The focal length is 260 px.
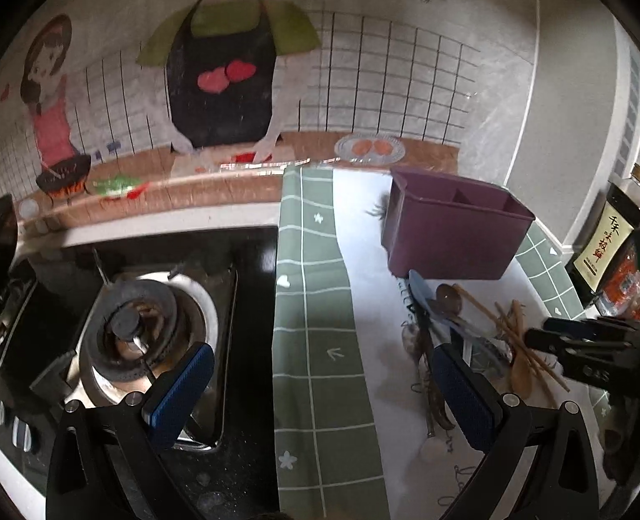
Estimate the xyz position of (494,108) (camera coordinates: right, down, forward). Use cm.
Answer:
(31.1, -27.5, 31.9)

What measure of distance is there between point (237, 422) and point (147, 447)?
14.9cm

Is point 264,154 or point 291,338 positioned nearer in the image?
point 291,338

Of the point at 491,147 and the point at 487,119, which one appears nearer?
the point at 487,119

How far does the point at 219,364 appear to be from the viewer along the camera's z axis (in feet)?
0.64

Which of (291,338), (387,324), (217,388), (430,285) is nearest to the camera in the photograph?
(217,388)

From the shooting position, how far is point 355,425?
171 millimetres

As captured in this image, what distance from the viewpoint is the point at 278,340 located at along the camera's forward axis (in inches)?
8.63

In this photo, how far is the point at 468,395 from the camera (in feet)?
0.22

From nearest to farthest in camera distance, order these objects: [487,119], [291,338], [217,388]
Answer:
[217,388]
[291,338]
[487,119]

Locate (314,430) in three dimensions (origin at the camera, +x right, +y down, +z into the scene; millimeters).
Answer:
(-4, 130, 165)

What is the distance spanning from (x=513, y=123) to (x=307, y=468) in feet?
1.96

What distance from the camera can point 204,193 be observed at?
38.4 centimetres

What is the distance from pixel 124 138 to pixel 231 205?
9.40 inches

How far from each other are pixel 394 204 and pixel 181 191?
33.4 centimetres

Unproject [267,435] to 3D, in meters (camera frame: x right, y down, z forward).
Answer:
(-0.041, 0.134, 0.160)

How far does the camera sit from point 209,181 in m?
0.37

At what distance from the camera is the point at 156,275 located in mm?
268

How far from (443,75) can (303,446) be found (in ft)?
1.62

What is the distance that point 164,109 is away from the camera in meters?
0.29

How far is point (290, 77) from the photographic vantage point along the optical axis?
0.29 meters

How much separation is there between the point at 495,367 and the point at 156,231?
0.50 metres

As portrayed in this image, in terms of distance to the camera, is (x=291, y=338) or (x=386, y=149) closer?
(x=291, y=338)
